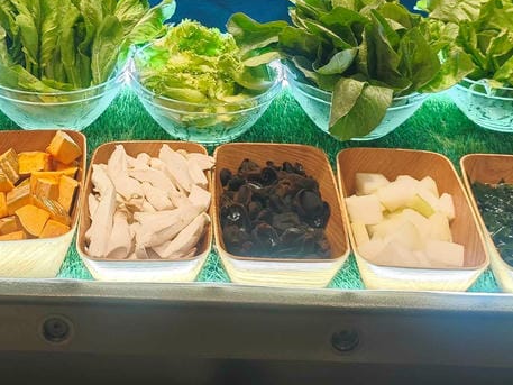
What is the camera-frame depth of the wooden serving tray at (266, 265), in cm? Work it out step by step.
Edge pixels: (281, 143), (281, 287)
Physical size parallel to the image plane ≈ 18.3 cm
Size in the image = 287 - 143 = 144 px
Focal length ≈ 890 px
Distance from the camera = focal length * physical size / size in the image = 890 * 18.3 / 144 = 113.1 cm
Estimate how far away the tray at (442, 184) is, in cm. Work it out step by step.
Edge pixels: (346, 222), (478, 222)
Physical size parallel to the image plane ≈ 16.6 cm
Size in the image = 478 - 346 = 132 px
Distance from the camera = focal length * physical size / size in the image = 890 * 16.6 / 132 = 111.9 cm
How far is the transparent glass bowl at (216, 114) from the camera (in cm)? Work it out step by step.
Edge pixels: (131, 87), (282, 90)
Physical size parallel to the image plane ≈ 23.0 cm
Size in the image = sqrt((282 - 131)^2 + (90 - 87)^2) = 151 px
Distance from the camera = focal length * physical size / size in the image = 890 * 23.0 / 151 = 135.6 cm
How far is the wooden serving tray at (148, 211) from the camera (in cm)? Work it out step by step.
Edge pixels: (144, 140), (143, 282)
Physical size parallel to the image plane ≈ 17.5 cm
Size in the image = sqrt((144 - 143)^2 + (282 - 140)^2) = 142 px
Distance from the camera = focal length * physical size / size in the image = 890 * 17.5 / 142 = 109.7 cm
